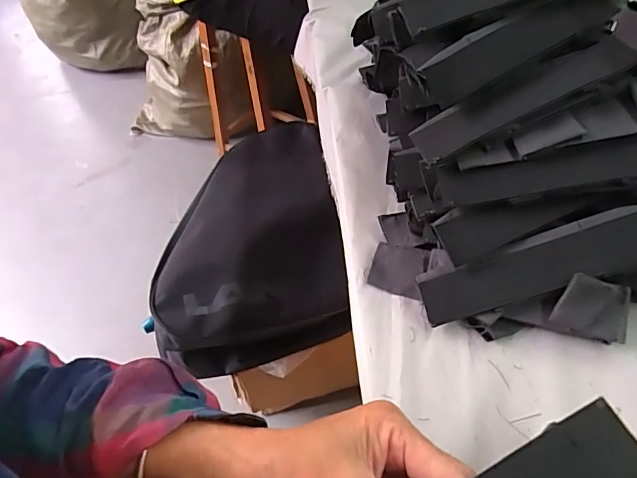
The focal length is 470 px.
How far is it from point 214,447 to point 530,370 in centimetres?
23.8

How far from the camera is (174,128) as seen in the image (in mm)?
1807

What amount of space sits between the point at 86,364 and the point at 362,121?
0.398 m

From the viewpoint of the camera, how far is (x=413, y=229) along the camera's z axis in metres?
0.429

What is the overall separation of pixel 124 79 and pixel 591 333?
96.36 inches

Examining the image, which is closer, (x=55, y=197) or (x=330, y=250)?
(x=330, y=250)

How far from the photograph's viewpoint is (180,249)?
0.848 meters

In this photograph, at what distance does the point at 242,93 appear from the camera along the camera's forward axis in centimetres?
150.0

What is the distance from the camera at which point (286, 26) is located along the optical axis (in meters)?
1.113

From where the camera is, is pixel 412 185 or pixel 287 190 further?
pixel 287 190

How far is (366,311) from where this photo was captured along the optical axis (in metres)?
0.406

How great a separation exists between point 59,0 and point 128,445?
229.2 centimetres

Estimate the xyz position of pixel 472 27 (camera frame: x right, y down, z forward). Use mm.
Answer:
(130, -179, 388)

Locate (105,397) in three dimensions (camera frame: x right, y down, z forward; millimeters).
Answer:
(-122, 90, 276)

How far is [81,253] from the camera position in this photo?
1.576 m

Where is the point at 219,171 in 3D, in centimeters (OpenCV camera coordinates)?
(-20.1, -13.7, 95.3)

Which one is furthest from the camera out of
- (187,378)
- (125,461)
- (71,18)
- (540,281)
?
(71,18)

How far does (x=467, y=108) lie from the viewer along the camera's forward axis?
1.289 feet

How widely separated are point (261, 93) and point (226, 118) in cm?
16.7

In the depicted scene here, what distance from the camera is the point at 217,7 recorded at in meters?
1.130

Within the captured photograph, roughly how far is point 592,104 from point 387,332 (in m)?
0.248

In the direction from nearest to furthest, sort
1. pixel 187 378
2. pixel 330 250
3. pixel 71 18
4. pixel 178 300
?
pixel 187 378 → pixel 178 300 → pixel 330 250 → pixel 71 18

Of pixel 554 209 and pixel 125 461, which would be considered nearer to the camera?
pixel 125 461
